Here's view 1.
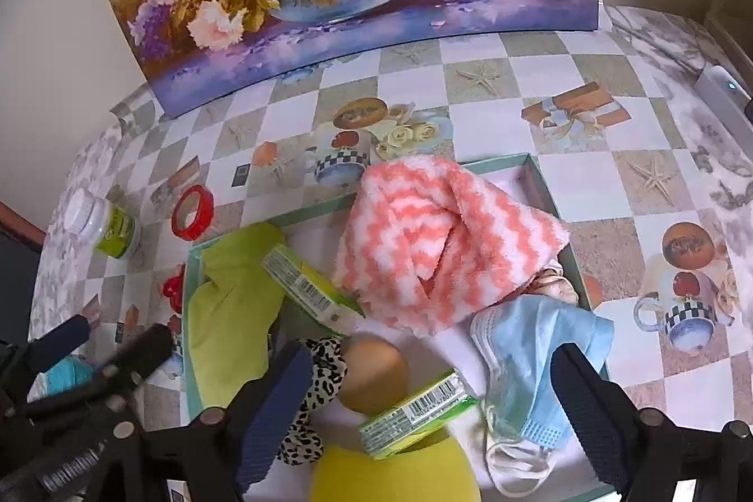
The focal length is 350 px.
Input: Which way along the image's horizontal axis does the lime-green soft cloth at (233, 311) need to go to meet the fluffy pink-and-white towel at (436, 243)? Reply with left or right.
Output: Right.
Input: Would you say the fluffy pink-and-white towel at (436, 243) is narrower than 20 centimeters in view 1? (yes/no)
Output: Yes.
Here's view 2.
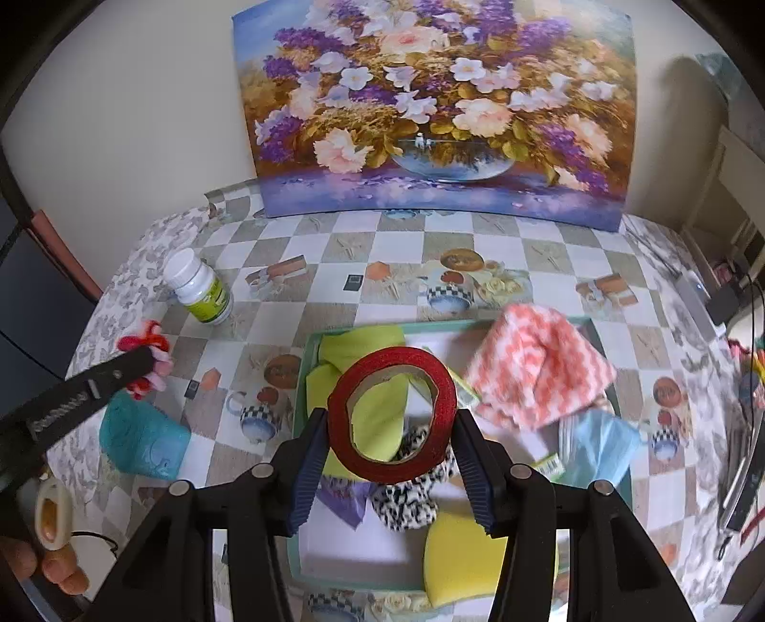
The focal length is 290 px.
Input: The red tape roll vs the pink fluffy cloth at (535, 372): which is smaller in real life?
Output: The red tape roll.
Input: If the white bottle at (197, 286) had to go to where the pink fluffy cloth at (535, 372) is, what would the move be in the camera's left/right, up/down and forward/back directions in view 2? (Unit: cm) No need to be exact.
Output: 35 centimeters right, 9 centimeters down, 6 centimeters back.
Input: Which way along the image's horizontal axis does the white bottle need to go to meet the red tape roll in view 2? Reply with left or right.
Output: Right.
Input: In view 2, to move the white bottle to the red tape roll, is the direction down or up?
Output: Down.
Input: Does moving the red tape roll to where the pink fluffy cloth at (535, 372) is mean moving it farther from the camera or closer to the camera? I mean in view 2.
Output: Farther.
